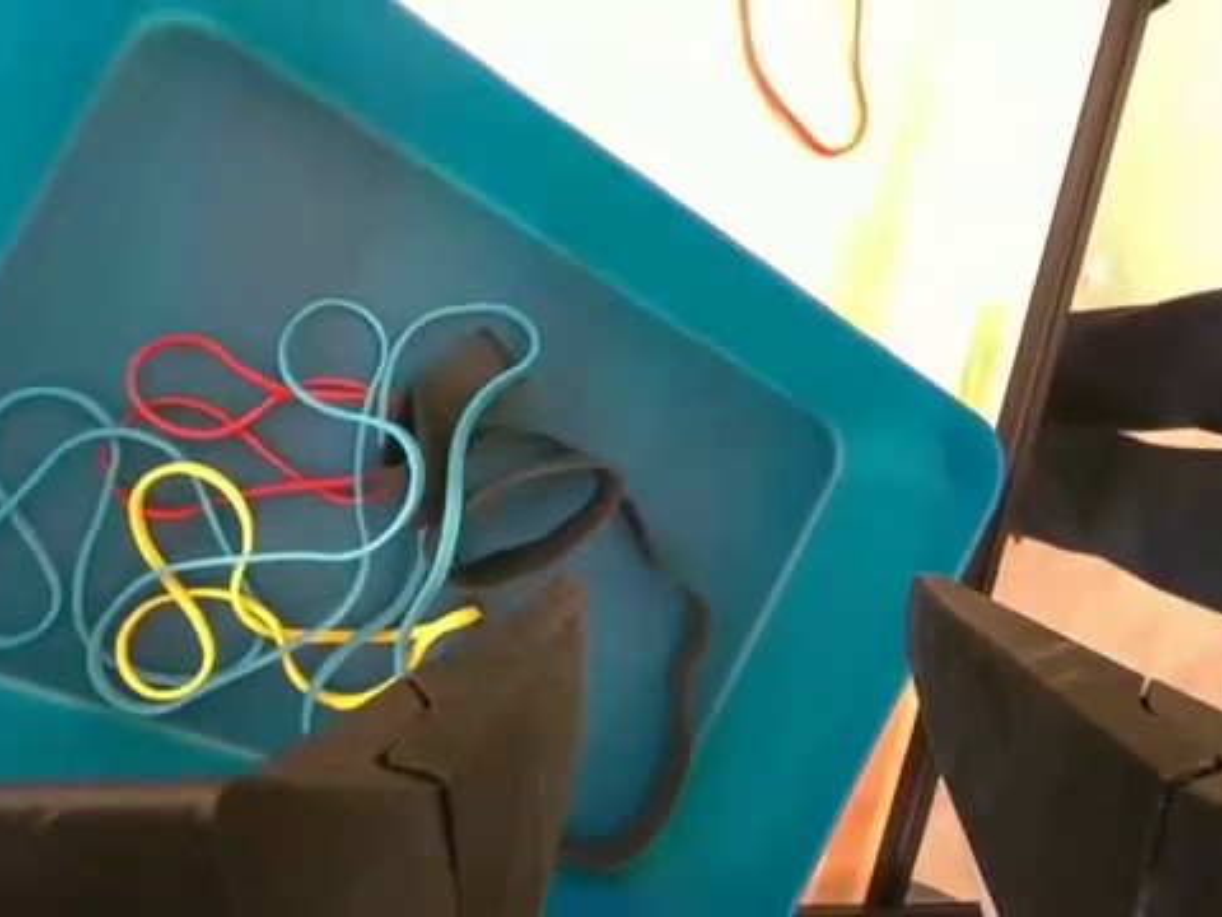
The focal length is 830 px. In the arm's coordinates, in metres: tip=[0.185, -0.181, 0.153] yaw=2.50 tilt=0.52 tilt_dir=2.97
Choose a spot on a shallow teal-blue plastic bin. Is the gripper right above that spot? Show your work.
Shallow teal-blue plastic bin: at (151, 166)
Going straight down, the gripper lands at: (486, 480)
Offset right in the picture ≈ -0.077 m
Offset up in the picture ≈ 0.082 m
Picture right, in the arm's axes = (cos(yaw), sin(yaw)) = (cos(2.50), sin(2.50)) = (-0.801, 0.598)
Picture up, in the arm's axes = (-sin(yaw), cos(yaw)) = (-0.598, -0.801)
Move = offset right * picture right + offset up * picture up = -0.077 * (-0.801, 0.598) + 0.082 * (-0.598, -0.801) = (0.013, -0.112) m
Target = tip + move = (0.185, -0.181) + (0.013, -0.112) = (0.198, -0.293) m
Length of the move = sqrt(0.013^2 + (-0.112)^2) = 0.113 m
Lined up (within 0.02 m)? 0.113 >= 0.02, so no
